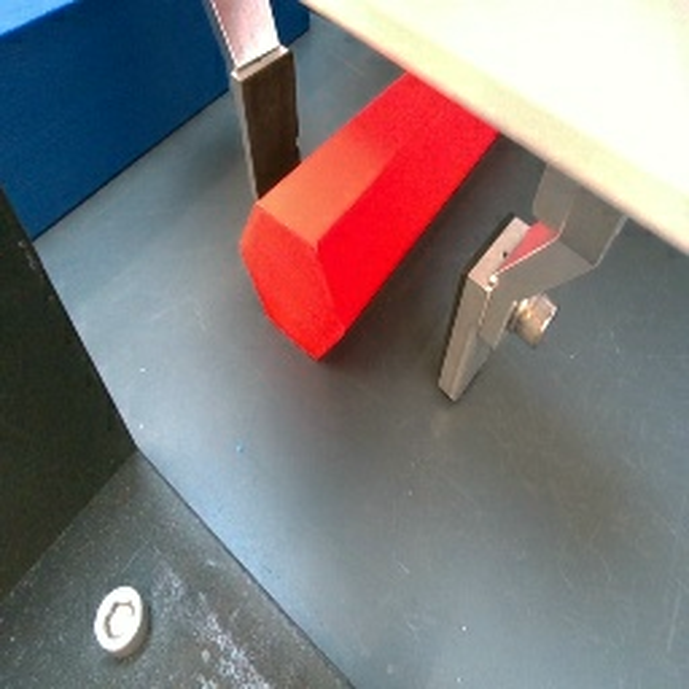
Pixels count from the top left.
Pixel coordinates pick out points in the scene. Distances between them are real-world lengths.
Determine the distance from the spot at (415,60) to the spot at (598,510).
10.0 centimetres
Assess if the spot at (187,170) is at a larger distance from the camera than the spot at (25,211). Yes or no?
Yes
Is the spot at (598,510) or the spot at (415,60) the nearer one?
The spot at (415,60)
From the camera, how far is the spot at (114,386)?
12.8 centimetres
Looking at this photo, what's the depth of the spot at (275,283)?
12.8 centimetres
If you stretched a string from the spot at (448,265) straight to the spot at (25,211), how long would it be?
15.4 centimetres
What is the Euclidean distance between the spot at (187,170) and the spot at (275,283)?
8.0 centimetres
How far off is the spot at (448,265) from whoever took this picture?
15.8 centimetres
